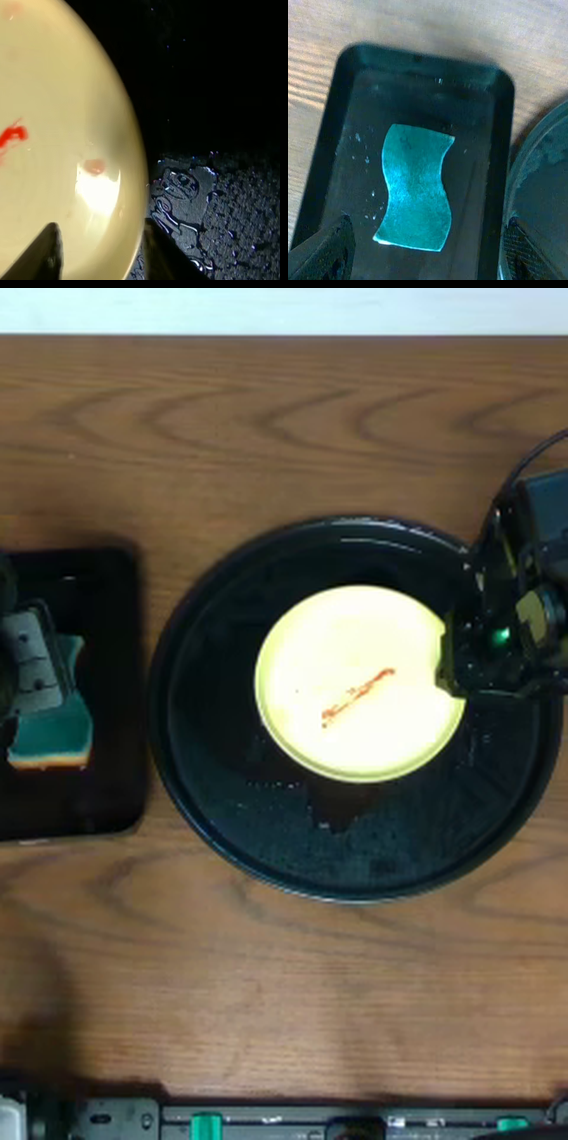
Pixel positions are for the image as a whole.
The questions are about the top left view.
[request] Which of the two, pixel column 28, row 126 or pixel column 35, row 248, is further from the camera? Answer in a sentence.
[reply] Of pixel column 28, row 126 and pixel column 35, row 248, the one sitting further away is pixel column 28, row 126.
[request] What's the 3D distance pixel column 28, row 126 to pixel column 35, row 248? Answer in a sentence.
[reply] The estimated distance from pixel column 35, row 248 to pixel column 28, row 126 is 67 mm.
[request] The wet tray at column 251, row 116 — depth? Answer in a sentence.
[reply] The distance from the camera to the wet tray at column 251, row 116 comes out to 110 mm.
